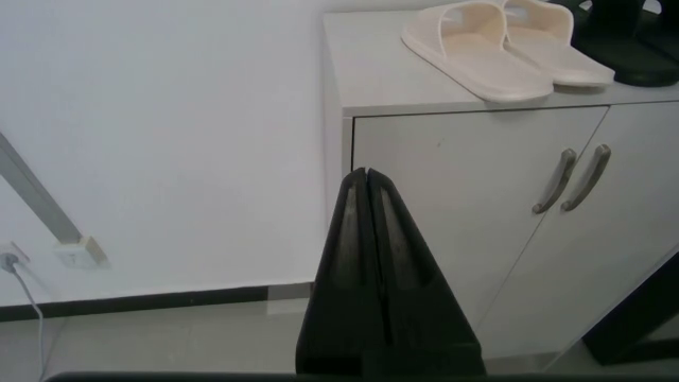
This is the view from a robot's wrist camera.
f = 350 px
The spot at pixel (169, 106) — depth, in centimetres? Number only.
61.7
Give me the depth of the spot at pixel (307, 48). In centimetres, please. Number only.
57.0
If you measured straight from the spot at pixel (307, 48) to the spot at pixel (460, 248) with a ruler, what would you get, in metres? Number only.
0.395
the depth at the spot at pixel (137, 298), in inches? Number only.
38.2
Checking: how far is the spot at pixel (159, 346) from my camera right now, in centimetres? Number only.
94.5
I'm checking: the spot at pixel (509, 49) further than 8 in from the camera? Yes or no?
yes
